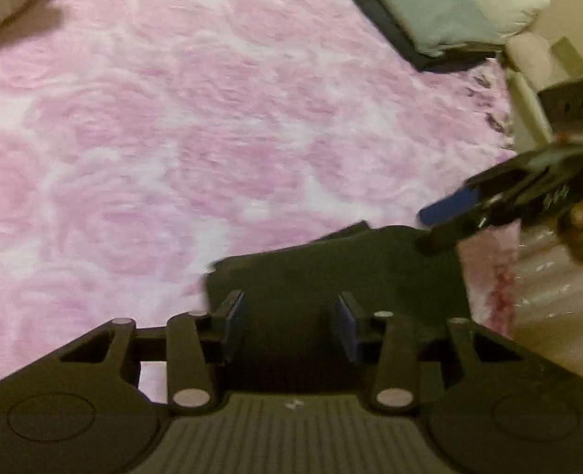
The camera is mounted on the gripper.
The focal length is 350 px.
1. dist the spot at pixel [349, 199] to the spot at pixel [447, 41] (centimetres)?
Somewhere around 43.4 centimetres.
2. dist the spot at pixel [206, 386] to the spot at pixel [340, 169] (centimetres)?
Somewhere around 34.5 centimetres.
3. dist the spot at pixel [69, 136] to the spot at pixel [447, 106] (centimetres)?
Somewhere around 56.9 centimetres.
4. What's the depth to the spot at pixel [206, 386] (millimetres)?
Maybe 68 millimetres.
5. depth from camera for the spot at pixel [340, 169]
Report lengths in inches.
I'd estimate 15.3 inches.
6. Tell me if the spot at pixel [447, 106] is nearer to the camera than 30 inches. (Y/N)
Y
